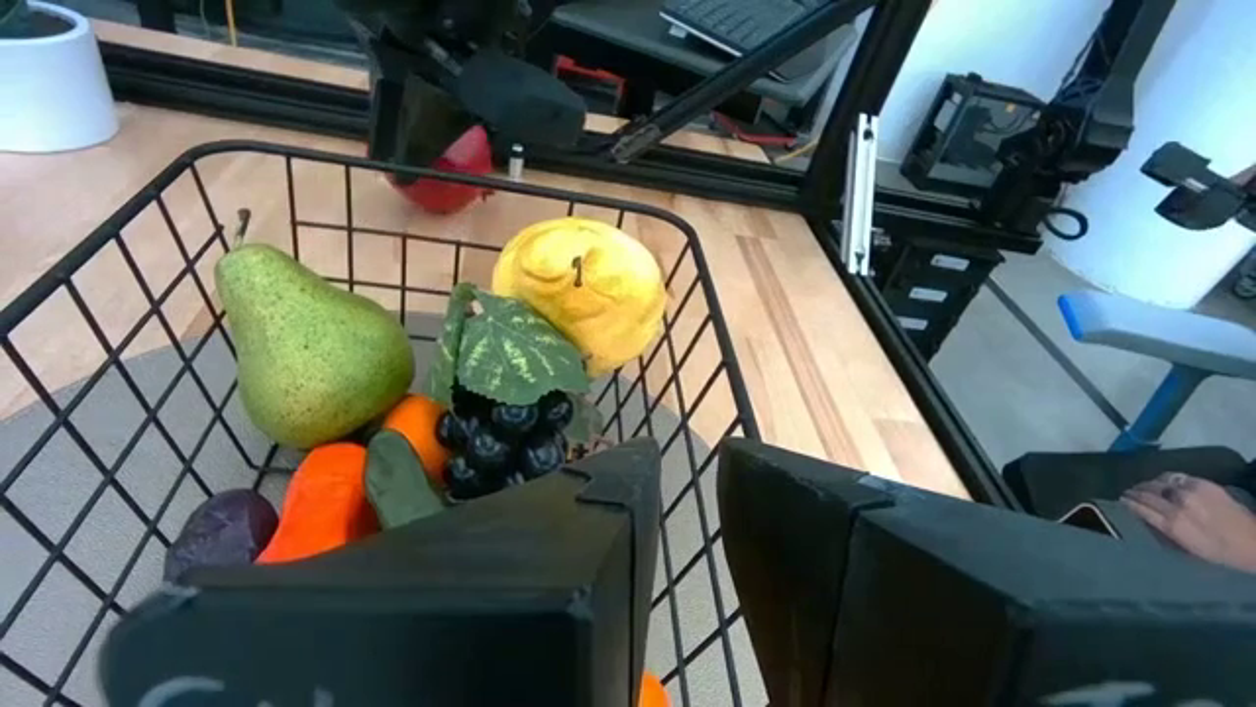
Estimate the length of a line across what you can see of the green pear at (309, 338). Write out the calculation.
True size: about 6.4 cm
Opposite edges: (238, 354), (397, 319)
Size in the image = sqrt((397 - 238)^2 + (354 - 319)^2) = 163 px
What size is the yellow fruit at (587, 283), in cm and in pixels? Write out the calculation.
True size: about 7.4 cm
Opposite edges: (522, 229), (653, 339)
Size in the image = sqrt((653 - 522)^2 + (339 - 229)^2) = 171 px
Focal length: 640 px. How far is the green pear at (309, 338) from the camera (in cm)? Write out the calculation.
Distance from the camera = focal length * true size / size in the image = 640 * 6.4 / 163 = 25.1 cm
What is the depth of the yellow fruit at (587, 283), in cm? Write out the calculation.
Distance from the camera = focal length * true size / size in the image = 640 * 7.4 / 171 = 27.7 cm
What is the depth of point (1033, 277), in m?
2.849
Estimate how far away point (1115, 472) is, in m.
0.893
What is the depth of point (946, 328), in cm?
78.2
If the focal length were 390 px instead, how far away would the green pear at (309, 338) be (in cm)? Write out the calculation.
Distance from the camera = focal length * true size / size in the image = 390 * 6.4 / 163 = 15.3 cm
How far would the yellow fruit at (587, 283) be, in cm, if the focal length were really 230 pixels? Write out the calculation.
Distance from the camera = focal length * true size / size in the image = 230 * 7.4 / 171 = 10.0 cm
